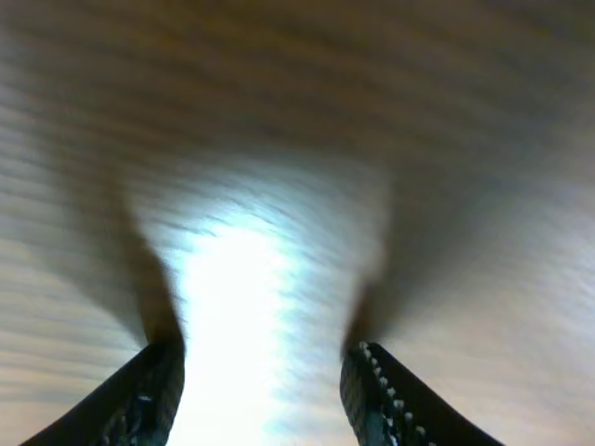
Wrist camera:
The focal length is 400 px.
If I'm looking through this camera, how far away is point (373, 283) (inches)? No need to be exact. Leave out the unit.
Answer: 3
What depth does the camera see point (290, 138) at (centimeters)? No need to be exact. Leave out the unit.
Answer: 6
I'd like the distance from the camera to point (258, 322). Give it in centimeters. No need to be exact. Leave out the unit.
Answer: 9
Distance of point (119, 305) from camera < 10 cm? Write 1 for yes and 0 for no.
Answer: 1
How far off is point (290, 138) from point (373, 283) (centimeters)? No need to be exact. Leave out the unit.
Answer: 4
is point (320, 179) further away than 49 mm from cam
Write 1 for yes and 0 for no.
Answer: 1
